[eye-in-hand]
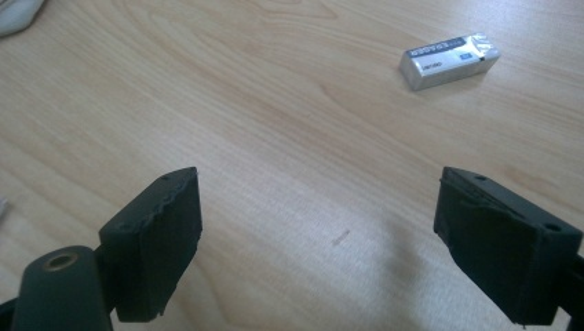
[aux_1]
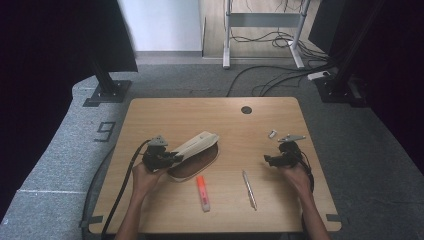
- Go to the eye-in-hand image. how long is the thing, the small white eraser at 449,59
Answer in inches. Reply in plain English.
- End to end, the small white eraser at 449,59 spans about 1.8 inches.
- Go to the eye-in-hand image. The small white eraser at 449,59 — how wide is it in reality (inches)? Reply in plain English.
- For the small white eraser at 449,59, the width is 0.8 inches.
